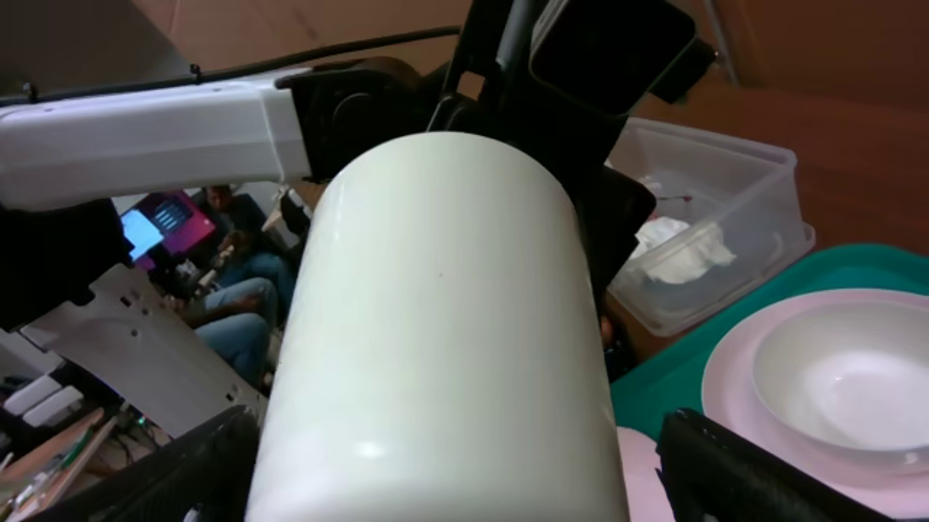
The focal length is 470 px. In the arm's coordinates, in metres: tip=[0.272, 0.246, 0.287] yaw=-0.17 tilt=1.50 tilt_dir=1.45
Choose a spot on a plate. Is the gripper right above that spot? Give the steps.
Plate: pixel (730, 383)
Where the gripper would land: (459, 431)
Gap right in the picture: about 0.089 m
Gap up in the picture: about 0.221 m
Picture right, in the arm's axes = (cos(yaw), sin(yaw)) = (cos(-0.17), sin(-0.17)) = (0.986, -0.169)
Picture up, in the arm's axes = (-sin(yaw), cos(yaw)) = (0.169, 0.986)
Move = gap right * picture right + gap up * picture up = 0.089 * (0.986, -0.169) + 0.221 * (0.169, 0.986) = (0.125, 0.203) m
New position = tip + move = (0.272, 0.246) + (0.125, 0.203) = (0.397, 0.449) m
Length of the move = sqrt(0.125^2 + 0.203^2) = 0.238 m
Lined up (within 0.02 m)? 0.238 >= 0.02, so no
